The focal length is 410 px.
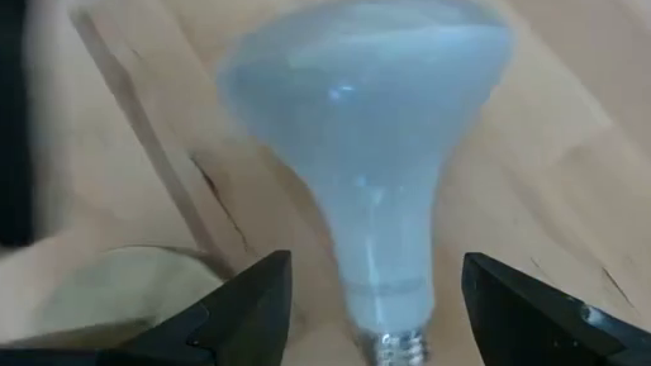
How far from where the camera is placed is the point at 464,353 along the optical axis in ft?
0.50

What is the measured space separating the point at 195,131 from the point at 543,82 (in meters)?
0.15

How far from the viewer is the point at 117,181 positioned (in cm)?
18.6

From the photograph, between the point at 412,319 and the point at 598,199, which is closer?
the point at 412,319

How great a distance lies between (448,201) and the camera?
0.544 ft

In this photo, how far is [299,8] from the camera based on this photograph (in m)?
0.19

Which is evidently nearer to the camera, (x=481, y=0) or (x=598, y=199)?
(x=598, y=199)

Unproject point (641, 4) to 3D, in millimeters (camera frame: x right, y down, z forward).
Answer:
(138, -78, 174)

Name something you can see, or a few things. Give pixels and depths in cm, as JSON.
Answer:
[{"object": "lightbulb", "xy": [370, 204], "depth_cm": 12.9}]

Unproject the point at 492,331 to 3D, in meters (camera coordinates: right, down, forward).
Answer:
(0.036, 0.032, 0.086)

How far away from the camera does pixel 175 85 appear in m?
0.19

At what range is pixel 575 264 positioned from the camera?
15.4 cm

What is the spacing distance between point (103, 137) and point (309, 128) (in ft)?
0.39

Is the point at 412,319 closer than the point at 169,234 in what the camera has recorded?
Yes

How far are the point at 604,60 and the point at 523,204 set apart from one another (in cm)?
7.3

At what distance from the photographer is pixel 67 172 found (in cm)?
19.0

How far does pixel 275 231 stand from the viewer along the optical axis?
0.17 m

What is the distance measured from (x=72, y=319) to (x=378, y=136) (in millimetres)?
153
